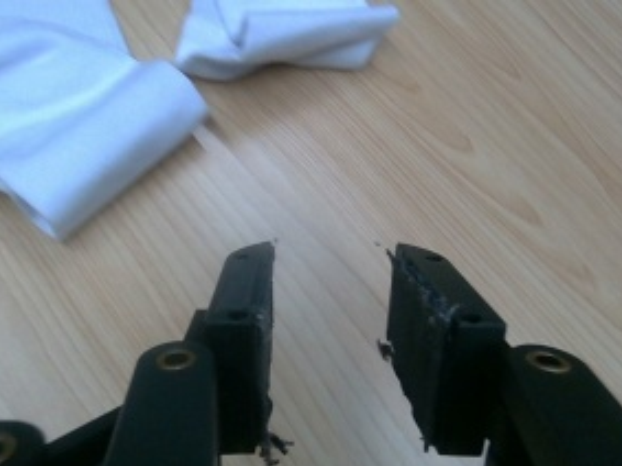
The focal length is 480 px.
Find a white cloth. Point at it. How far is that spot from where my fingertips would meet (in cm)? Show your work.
Where the fingertips would meet: pixel (322, 300), depth ~ 11.2 cm
White cloth: pixel (242, 34), depth ~ 21.6 cm
Forward = object depth - fingertip depth = 21.6 - 11.2 = 10.4 cm
Right of the fingertips ~ -2.8 cm
Down from the fingertips ~ -11.3 cm
Total distance = sqrt(forward**2 + right**2 + down**2) = sqrt(10.4**2 + (-2.8)**2 + (-11.3)**2) = 15.6 cm
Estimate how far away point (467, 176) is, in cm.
23.8
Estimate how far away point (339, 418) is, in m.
0.187
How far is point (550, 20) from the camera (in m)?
0.290
